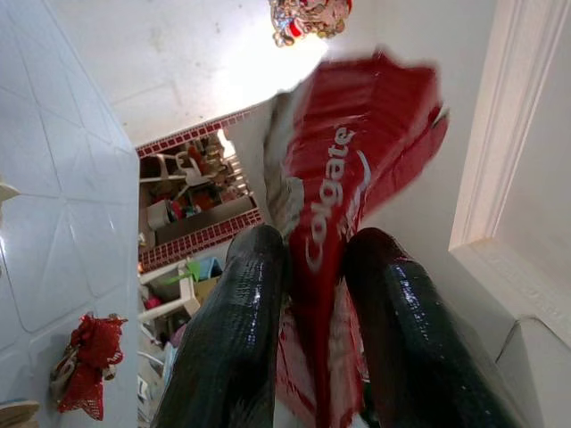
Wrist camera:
- Which is at a greater distance from the camera, the spot at pixel column 67, row 159 or the spot at pixel column 302, row 119?
1. the spot at pixel column 67, row 159
2. the spot at pixel column 302, row 119
- 1.
- ok so the spot at pixel column 47, row 306 and the spot at pixel column 425, row 142, which one is further away from the camera in this shot
1. the spot at pixel column 425, row 142
2. the spot at pixel column 47, row 306
- 2.
- What's the depth to the spot at pixel column 291, row 239?
1. 9.9 cm
2. 5.7 cm
- 1.
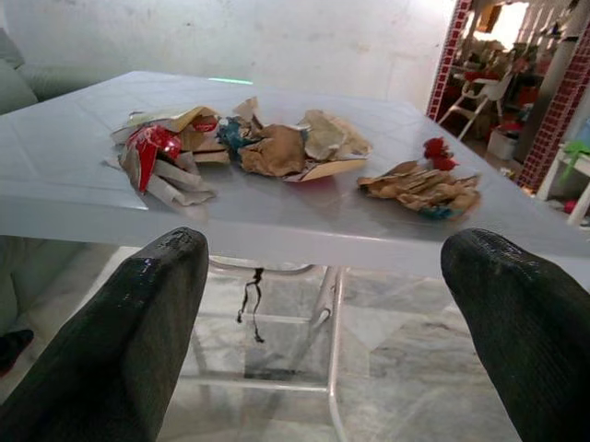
- Which is at a greater distance from the camera, the spot at pixel column 222, row 327 or the spot at pixel column 159, row 197?
1. the spot at pixel column 222, row 327
2. the spot at pixel column 159, row 197
- 1.
- ok so the spot at pixel column 485, row 259 and the spot at pixel column 216, row 331, which one is further away from the camera in this shot
1. the spot at pixel column 216, row 331
2. the spot at pixel column 485, row 259
- 1.
- What's the depth to the spot at pixel column 193, row 185?
1. 21.1 cm
2. 36.4 cm
- 2.
